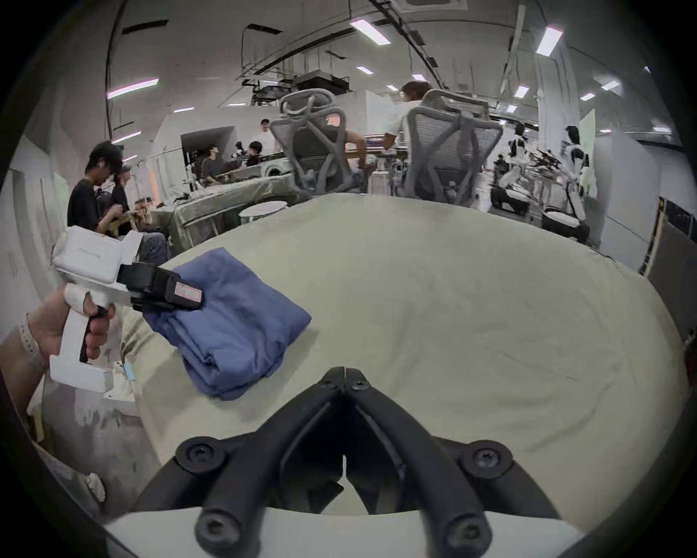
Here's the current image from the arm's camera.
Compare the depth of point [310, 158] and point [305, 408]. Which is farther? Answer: I'd go with point [310, 158].
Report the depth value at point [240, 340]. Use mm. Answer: 216 mm.
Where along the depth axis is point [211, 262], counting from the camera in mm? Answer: About 262 mm from the camera.
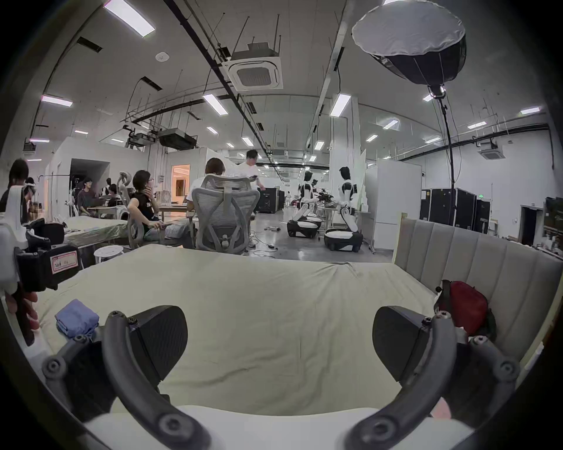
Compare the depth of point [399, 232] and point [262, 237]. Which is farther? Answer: I'd go with point [262, 237].
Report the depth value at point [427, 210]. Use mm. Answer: 3206 mm.
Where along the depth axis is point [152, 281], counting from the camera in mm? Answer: About 627 mm from the camera.
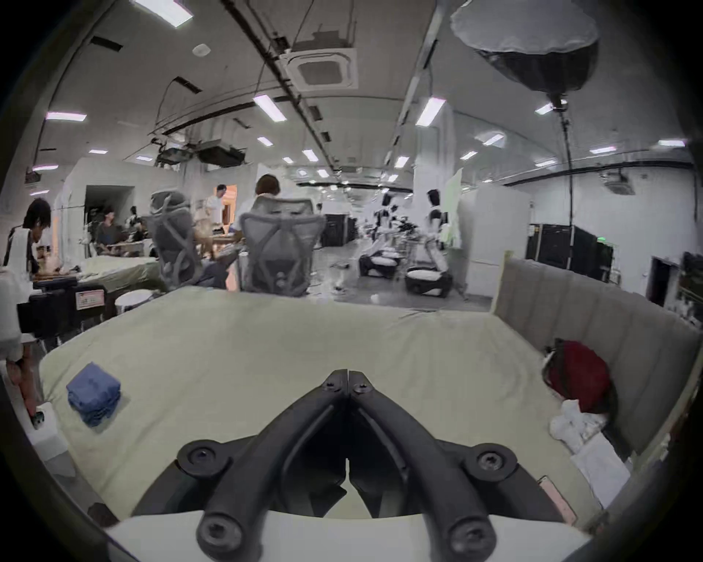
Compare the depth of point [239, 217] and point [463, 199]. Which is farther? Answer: I'd go with point [463, 199].
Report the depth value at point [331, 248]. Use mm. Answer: 6949 mm.
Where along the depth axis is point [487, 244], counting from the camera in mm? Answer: About 2631 mm from the camera.
